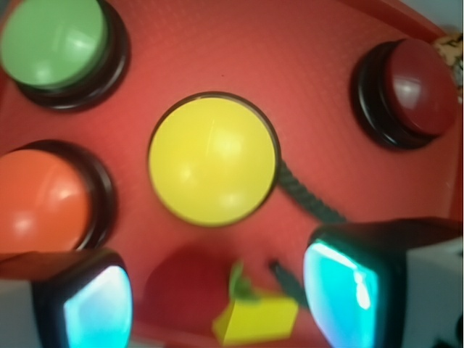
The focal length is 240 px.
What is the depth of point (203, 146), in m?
0.136
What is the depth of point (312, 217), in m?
0.177
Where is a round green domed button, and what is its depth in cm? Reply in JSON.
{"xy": [54, 40], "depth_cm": 13.1}
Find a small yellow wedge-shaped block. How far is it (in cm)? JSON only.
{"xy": [264, 319], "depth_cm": 16.3}
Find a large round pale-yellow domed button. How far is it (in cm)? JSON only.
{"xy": [213, 155], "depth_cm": 13.7}
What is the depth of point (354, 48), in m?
0.182
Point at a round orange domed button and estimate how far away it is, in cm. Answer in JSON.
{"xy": [48, 196], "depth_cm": 12.9}
